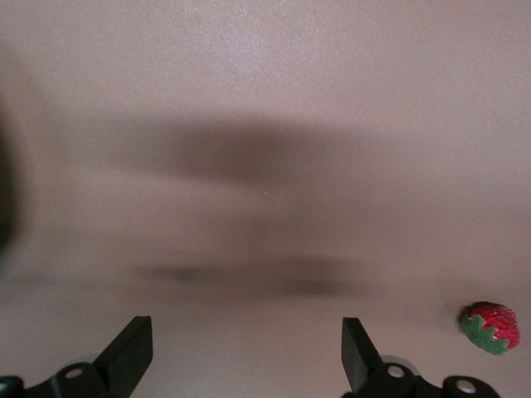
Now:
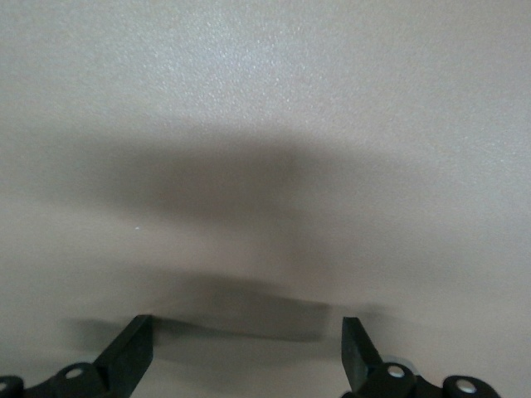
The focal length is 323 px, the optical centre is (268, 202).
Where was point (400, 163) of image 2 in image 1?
[447, 127]
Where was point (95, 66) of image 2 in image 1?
[236, 84]
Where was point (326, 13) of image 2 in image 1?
[390, 26]
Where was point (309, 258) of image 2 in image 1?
[383, 202]
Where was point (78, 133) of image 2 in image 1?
[225, 130]
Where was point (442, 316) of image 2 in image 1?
[483, 237]
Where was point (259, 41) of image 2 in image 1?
[344, 52]
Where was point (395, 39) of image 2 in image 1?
[440, 37]
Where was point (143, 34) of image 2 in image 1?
[266, 58]
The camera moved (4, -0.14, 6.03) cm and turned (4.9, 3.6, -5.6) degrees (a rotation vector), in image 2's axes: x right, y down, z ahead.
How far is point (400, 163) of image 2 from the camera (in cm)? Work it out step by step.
Match in image 1: (447, 127)
Lens distortion: small
Corrected for the turn = (447, 127) rotated by (-4.9, -3.6, 5.6) degrees = (424, 173)
Disparity in x = 424 - 400 = 24 px
Pixels from centre = 424 - 268 = 156 px
Depth = (focal length × move right - pixels from centre × move ahead) / disparity = (323 × 4 - 156 × 6.03) / 24 = (1292 - 940.68) / 24 = 351.32 / 24 = 14.6 cm
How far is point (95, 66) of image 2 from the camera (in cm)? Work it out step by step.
Match in image 1: (236, 84)
Lens distortion: small
Corrected for the turn = (236, 84) rotated by (-4.9, -3.6, 5.6) degrees = (227, 110)
Disparity in x = 227 - 95 = 132 px
Pixels from centre = 227 - 268 = -41 px
Depth = (focal length × move right - pixels from centre × move ahead) / disparity = (323 × 4 - (-41) × 6.03) / 132 = (1292 - (-247.23)) / 132 = 1539.23 / 132 = 11.7 cm
